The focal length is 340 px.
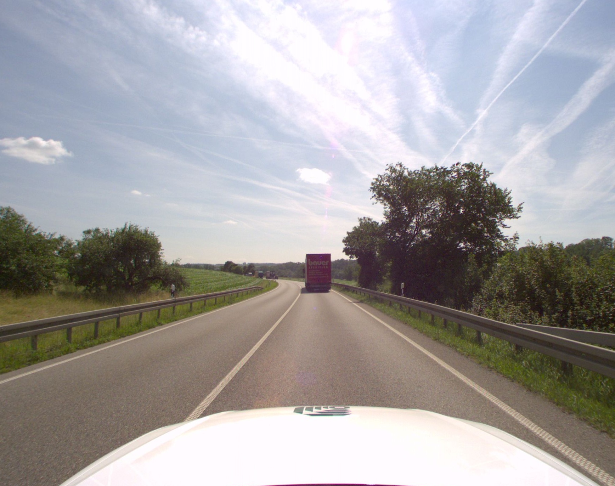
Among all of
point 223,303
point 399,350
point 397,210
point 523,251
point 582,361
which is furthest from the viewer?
point 397,210

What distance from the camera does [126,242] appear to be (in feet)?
105

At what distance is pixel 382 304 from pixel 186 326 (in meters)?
9.44

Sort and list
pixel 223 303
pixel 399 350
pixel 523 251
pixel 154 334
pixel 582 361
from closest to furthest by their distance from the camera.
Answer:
pixel 582 361, pixel 399 350, pixel 154 334, pixel 523 251, pixel 223 303

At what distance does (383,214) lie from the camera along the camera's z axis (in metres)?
27.2

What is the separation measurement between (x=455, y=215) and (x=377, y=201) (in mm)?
5920

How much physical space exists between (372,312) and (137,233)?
83.6 ft

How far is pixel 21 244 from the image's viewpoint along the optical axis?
28.2 meters

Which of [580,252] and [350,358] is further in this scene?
[580,252]

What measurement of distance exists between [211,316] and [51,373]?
27.4ft

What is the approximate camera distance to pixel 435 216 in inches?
806

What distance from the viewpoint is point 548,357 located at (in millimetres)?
5141

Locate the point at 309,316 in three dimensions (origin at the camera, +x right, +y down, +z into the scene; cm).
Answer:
(12, 285, 1324)

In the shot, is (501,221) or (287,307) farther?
(501,221)

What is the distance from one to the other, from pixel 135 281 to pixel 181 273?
4.50 m

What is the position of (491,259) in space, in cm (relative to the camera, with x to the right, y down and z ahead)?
(1110, 97, 2038)

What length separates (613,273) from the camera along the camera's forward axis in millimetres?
8550

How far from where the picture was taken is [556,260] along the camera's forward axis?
1097 centimetres

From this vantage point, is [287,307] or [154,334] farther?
[287,307]

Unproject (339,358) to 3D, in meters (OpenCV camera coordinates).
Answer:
(0.62, 2.14, 6.26)

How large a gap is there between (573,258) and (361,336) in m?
7.68

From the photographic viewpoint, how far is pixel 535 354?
532cm

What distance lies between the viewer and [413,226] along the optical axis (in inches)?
957
